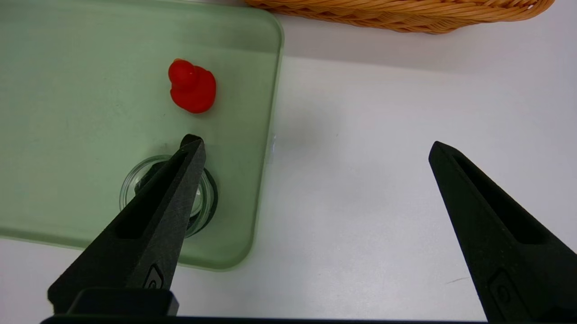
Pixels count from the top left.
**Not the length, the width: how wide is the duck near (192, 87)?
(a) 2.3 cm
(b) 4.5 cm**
b

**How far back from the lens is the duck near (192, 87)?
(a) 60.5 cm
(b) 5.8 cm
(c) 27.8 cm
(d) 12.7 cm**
c

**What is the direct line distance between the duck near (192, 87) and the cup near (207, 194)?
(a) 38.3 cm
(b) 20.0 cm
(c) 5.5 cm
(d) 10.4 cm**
d

